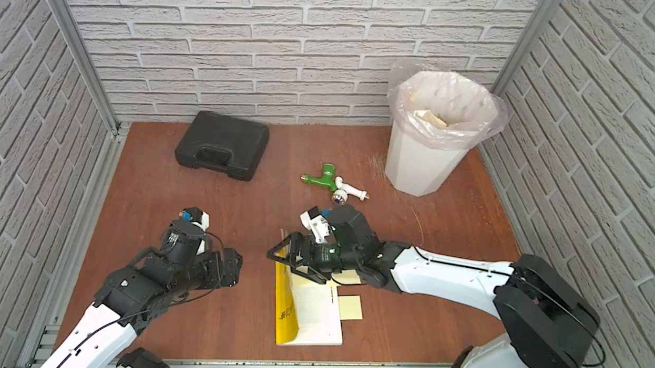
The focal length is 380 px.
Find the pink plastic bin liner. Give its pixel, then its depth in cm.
(467, 123), 84.0 cm
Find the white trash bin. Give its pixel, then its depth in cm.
(435, 122), 83.2 cm
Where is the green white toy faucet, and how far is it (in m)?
(341, 190), 1.042 m
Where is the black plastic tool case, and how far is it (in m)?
(227, 144), 1.095 m
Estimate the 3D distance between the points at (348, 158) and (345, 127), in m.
0.131
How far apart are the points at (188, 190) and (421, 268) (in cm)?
68.5
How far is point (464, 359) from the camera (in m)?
0.670
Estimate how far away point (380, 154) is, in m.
1.164
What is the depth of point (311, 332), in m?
0.817
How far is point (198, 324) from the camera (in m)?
0.846
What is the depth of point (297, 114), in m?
1.227
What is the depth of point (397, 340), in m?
0.830
